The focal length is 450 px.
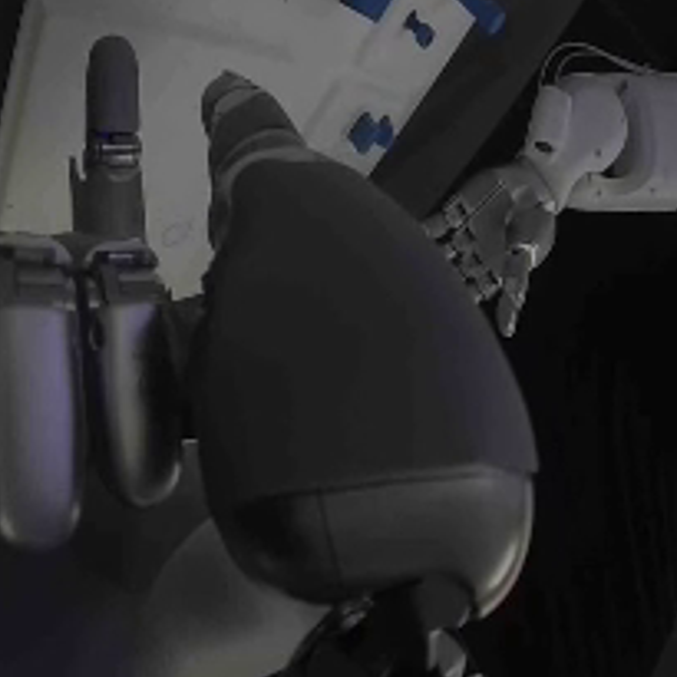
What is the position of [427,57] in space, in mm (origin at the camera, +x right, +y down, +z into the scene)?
(86, -183, 353)

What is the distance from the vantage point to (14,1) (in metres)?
0.11

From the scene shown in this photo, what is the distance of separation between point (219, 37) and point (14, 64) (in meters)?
0.10

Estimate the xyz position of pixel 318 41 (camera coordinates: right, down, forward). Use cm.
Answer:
(-0.5, -14.0, 24.3)

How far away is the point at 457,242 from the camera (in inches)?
18.33

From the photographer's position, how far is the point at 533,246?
41.5 cm

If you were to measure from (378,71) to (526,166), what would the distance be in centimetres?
21.8

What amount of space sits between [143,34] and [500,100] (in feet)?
2.08

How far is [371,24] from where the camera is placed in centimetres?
26.6

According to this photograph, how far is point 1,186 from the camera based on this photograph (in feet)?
0.48

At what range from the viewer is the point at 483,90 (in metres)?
0.55

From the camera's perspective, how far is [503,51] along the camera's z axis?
500mm

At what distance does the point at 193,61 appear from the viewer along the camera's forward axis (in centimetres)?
17.2

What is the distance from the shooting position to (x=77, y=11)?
11.5 centimetres

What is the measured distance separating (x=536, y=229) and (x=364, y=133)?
19.3cm

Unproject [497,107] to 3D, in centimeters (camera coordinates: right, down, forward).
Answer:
(26.2, -26.6, 65.5)
